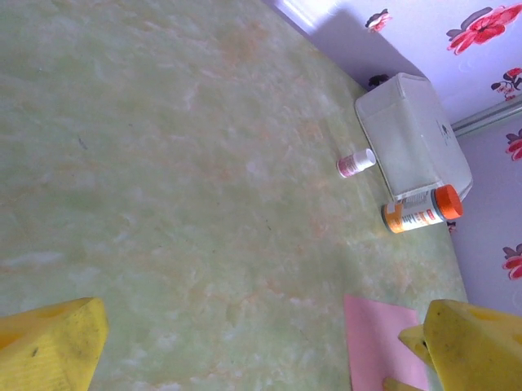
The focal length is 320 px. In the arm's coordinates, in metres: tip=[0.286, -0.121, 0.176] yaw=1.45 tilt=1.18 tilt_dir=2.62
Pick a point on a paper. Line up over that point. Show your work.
Paper: pixel (379, 342)
Spot straight below the gripper: (88, 332)
Gap right in the image ≈ 0.359 m
Gap up in the image ≈ 0.013 m, ignoring height (the point only appears below the landing spot because of the viewpoint)
Image right, in the arm's axes = (cos(yaw), sin(yaw)) = (cos(1.45), sin(1.45)) = (0.121, 0.993)
Image up, in the arm's axes = (-sin(yaw), cos(yaw)) = (-0.993, 0.121)
Move = gap right · image right + gap up · image up = 0.359 · (0.121, 0.993) + 0.013 · (-0.993, 0.121) = (0.031, 0.358) m
New position = tip + move = (0.286, -0.121) + (0.031, 0.358) = (0.317, 0.237) m
Length of the move = √(0.031² + 0.358²) = 0.359 m
Lined up to begin with (within 0.02 m)? 0.359 ≥ 0.02, so no
